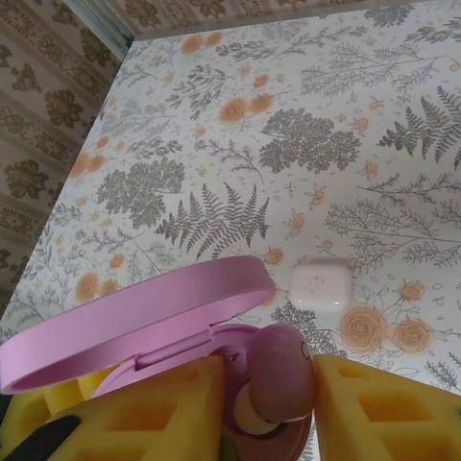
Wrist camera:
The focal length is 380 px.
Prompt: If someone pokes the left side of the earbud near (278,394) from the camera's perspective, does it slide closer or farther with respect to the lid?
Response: farther

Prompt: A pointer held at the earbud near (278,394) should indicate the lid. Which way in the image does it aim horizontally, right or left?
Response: left

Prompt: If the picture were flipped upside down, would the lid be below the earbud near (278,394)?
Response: yes

